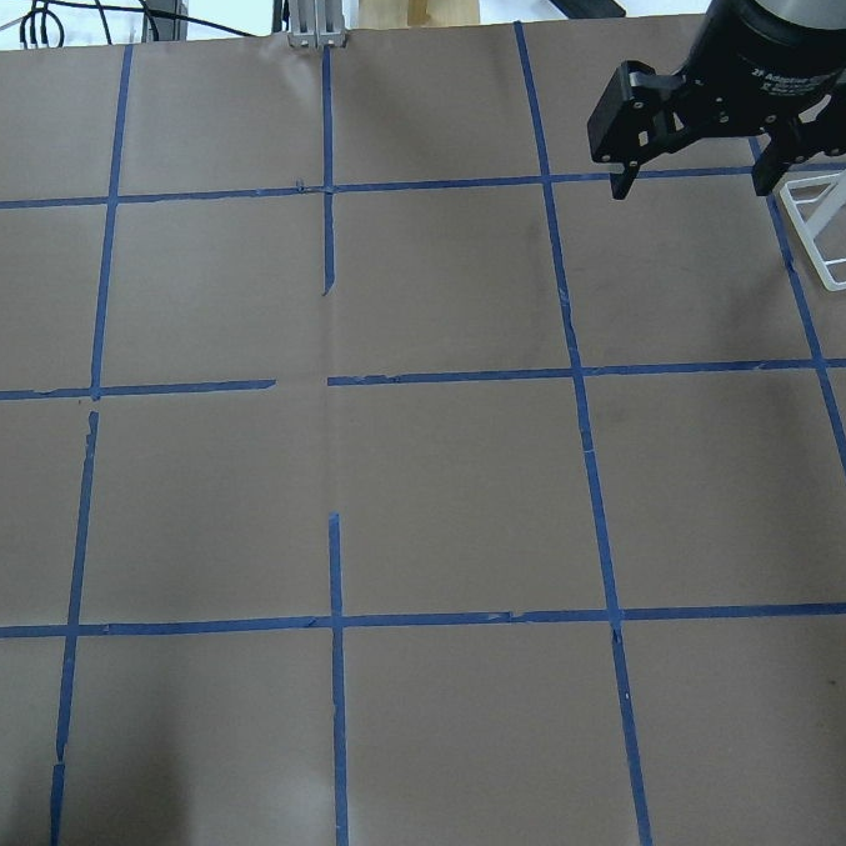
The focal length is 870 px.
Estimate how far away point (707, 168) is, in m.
0.97
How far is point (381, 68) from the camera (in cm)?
104.8
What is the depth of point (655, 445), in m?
0.84
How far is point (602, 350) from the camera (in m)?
0.88
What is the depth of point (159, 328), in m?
0.92
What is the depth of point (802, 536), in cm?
79.6
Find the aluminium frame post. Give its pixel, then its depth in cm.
(315, 11), 101.9 cm
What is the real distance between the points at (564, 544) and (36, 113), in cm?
77.6
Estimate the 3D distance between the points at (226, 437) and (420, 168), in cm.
38.4
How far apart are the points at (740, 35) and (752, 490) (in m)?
0.51
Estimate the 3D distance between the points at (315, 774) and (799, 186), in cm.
78.1
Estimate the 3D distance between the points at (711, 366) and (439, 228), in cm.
31.2
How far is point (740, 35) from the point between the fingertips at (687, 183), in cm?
16.1
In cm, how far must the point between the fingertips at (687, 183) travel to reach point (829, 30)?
17.4
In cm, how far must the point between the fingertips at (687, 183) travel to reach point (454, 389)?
34.3
